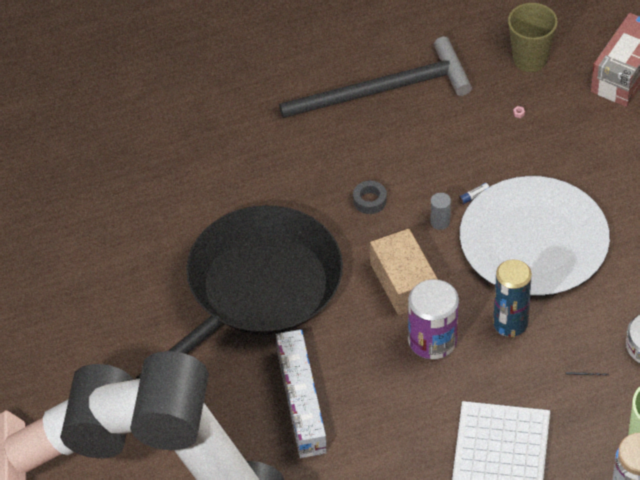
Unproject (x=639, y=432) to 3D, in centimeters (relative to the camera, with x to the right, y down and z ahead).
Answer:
(45.8, 27.6, 351.3)

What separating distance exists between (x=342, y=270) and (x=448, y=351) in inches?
8.16

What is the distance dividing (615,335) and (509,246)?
0.746 feet

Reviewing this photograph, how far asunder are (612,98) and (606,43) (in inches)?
4.95

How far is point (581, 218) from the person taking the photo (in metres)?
3.830

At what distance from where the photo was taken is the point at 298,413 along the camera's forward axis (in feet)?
11.735

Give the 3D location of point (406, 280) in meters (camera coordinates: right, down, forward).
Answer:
(0.131, 0.061, 3.708)

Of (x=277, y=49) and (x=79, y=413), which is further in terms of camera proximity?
(x=277, y=49)

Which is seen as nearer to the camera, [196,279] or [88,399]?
[88,399]

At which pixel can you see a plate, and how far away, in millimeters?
(536, 232), 3823 millimeters

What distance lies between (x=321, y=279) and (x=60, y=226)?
42.7 centimetres

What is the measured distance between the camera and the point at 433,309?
11.838 feet

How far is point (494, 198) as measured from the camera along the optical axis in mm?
3855

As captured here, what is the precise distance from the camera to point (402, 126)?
396.5 cm

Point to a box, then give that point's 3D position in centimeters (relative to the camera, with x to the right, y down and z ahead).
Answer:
[399, 266], at (12.1, 4.0, 372.4)

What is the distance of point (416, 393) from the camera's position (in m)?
3.651

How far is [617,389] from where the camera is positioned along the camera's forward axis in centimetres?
364.7

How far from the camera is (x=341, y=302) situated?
12.322 feet

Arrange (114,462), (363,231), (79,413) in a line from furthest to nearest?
(363,231)
(114,462)
(79,413)
